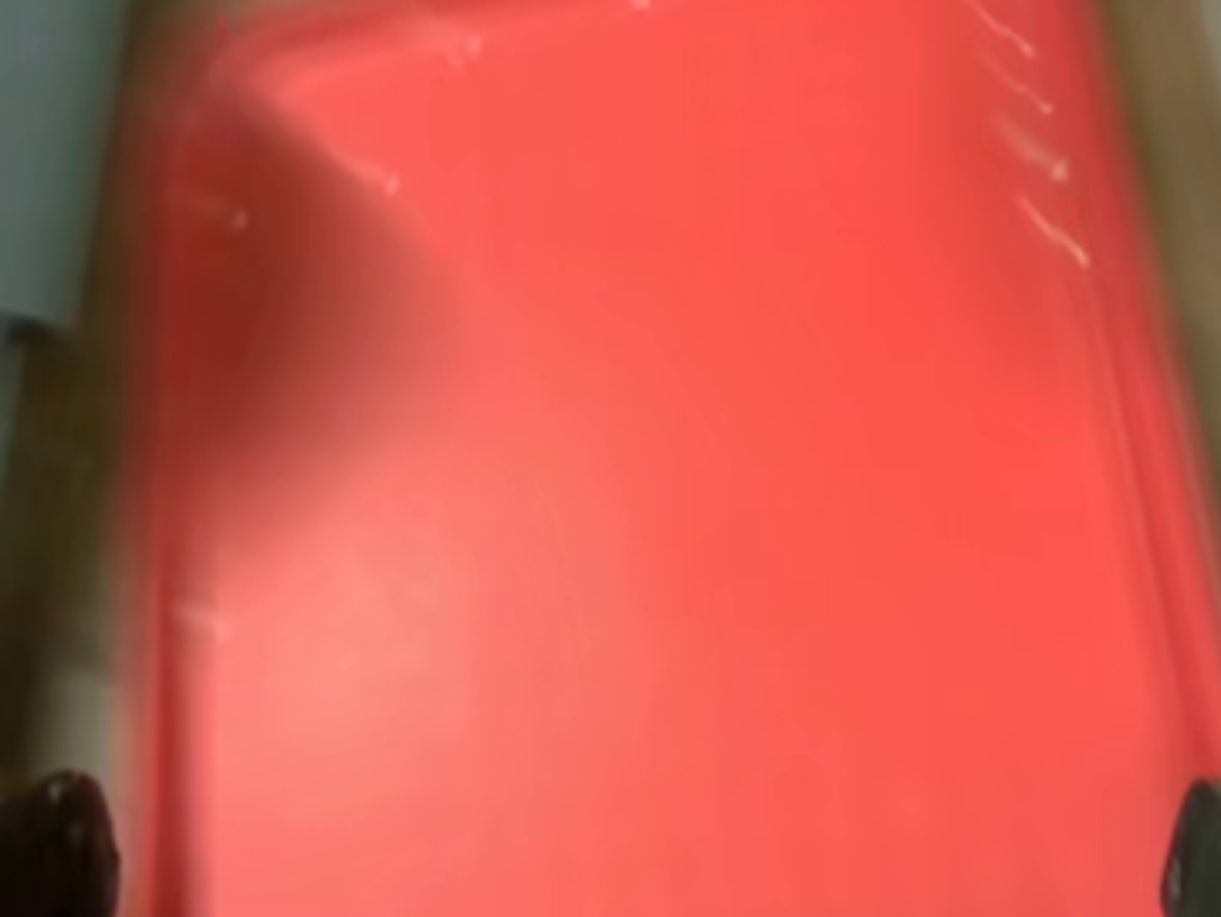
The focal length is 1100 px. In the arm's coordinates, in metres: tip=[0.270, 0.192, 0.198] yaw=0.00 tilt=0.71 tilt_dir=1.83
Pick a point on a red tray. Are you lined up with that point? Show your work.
Red tray: pixel (691, 685)
Going straight down, the gripper lands at: (808, 748)
Gap right in the picture ≈ -0.032 m
Gap up in the picture ≈ 0.016 m
Picture right, in the arm's axes = (cos(yaw), sin(yaw)) = (cos(0.00), sin(0.00)) = (1.000, 0.000)
Picture up, in the arm's axes = (-sin(yaw), cos(yaw)) = (0.000, 1.000)
Move = gap right × picture right + gap up × picture up = -0.032 × (1.000, 0.000) + 0.016 × (0.000, 1.000) = (-0.032, 0.016) m
New position = tip + move = (0.270, 0.192) + (-0.032, 0.016) = (0.238, 0.208) m
Length of the move = √((-0.032)² + 0.016²) = 0.036 m
Lined up (within 0.02 m)? 0.036 ≥ 0.02, so no
